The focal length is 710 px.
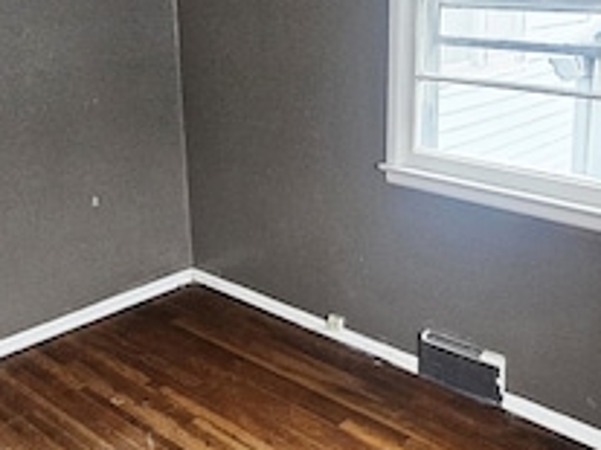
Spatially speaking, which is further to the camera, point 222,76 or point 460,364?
point 222,76

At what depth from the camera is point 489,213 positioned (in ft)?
7.98

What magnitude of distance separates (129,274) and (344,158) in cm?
127

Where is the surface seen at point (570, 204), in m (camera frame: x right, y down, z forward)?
(0.87, -0.07, 2.20)

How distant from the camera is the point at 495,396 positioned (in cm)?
258

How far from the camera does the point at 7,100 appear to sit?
9.41ft

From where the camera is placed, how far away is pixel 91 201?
3.24m

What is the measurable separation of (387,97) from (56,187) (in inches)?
58.6

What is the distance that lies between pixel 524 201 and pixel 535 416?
781 mm

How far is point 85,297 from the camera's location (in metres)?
3.33

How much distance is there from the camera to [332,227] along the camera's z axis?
2.99 metres

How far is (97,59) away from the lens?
10.2ft

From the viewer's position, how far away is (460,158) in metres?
2.50

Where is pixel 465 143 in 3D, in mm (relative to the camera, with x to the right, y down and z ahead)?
(614, -303, 2542)

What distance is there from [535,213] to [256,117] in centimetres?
134

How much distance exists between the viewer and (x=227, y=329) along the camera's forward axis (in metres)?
3.24

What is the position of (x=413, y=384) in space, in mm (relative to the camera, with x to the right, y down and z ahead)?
(450, 608, 2764)

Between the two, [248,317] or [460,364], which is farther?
[248,317]

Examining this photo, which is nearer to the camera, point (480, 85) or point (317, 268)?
point (480, 85)

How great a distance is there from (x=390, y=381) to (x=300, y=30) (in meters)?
1.44

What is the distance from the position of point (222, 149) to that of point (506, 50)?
149 cm
